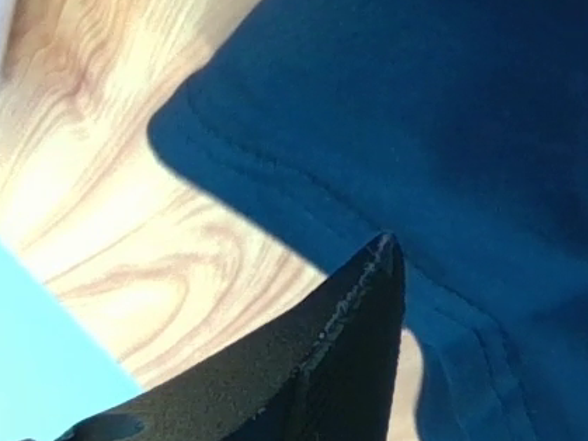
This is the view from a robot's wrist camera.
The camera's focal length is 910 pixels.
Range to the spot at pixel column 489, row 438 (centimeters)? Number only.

20.7

